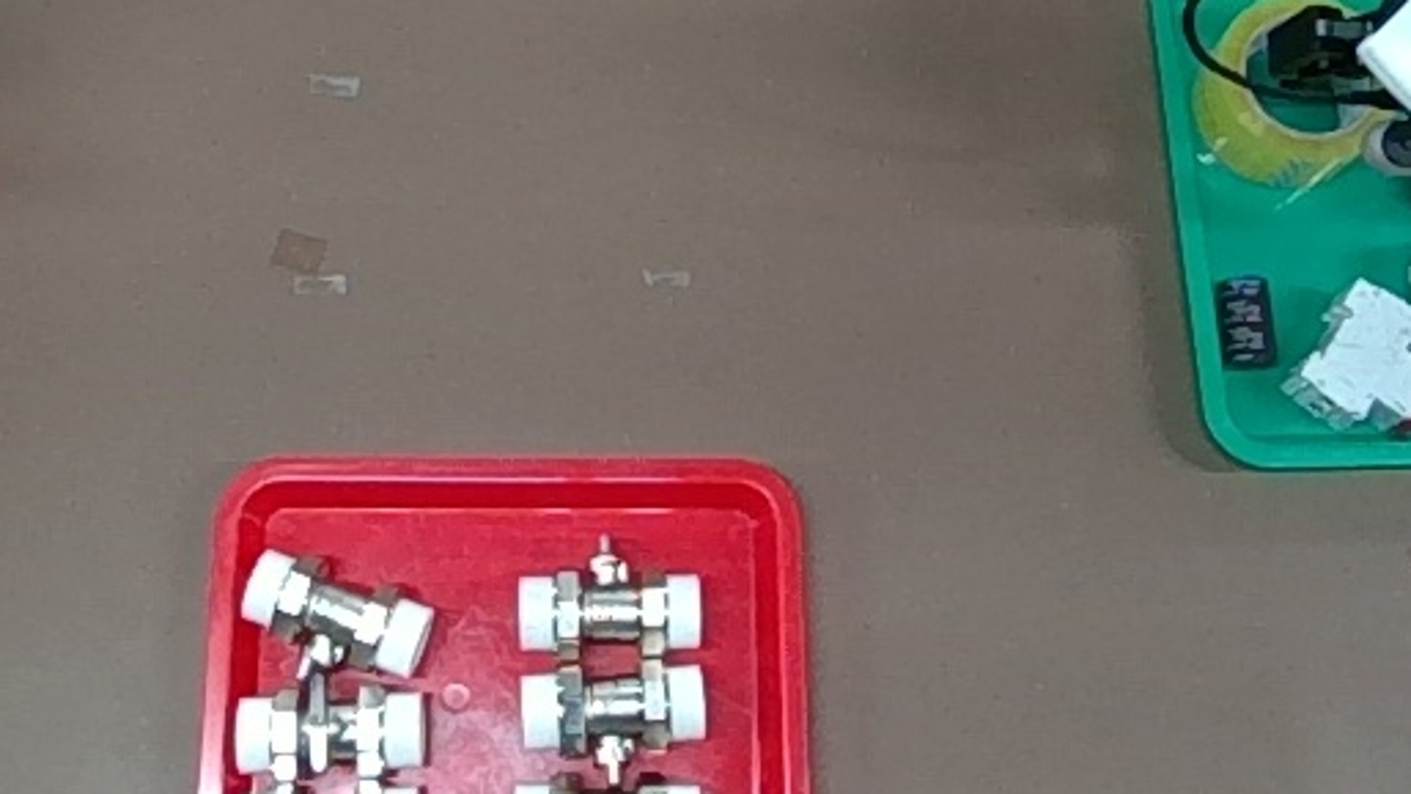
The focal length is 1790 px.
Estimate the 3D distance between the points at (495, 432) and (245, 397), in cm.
15.2
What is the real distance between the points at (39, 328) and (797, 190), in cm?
47.7
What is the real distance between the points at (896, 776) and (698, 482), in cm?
19.7
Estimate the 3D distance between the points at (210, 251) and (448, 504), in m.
0.220
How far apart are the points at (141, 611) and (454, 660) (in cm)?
18.5
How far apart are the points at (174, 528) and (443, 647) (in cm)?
17.4
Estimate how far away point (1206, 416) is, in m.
1.054
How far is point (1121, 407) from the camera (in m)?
1.077
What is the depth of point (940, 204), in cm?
112.0
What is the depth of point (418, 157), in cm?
113.4
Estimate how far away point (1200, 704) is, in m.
1.021
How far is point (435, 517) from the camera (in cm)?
105.3
